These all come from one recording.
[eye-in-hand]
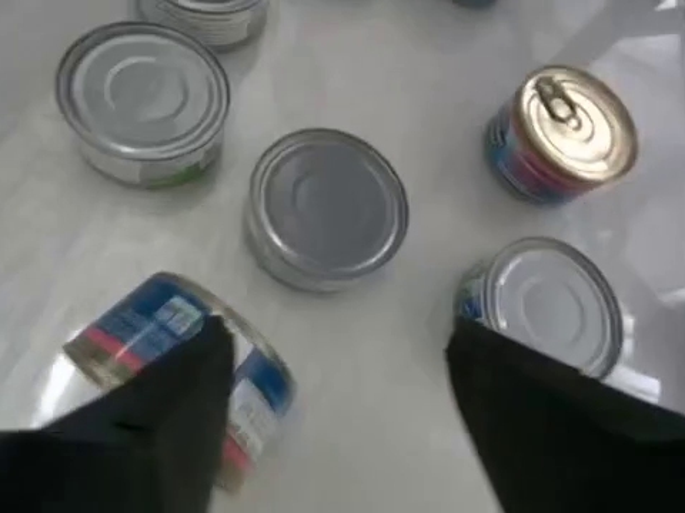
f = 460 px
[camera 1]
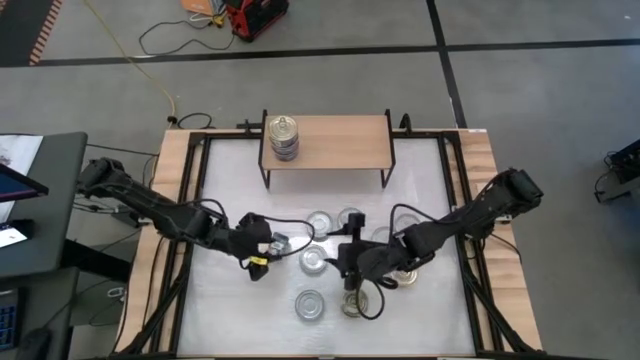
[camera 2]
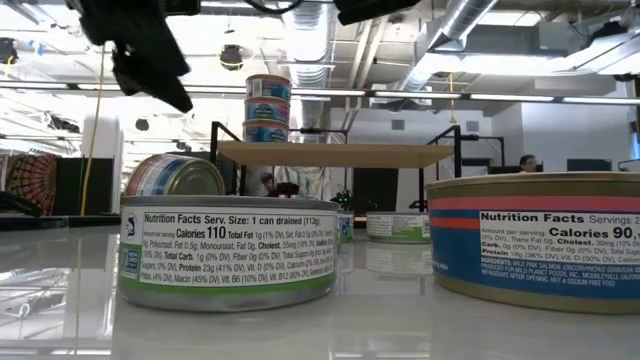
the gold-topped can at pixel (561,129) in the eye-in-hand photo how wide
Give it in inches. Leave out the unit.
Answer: 3.0
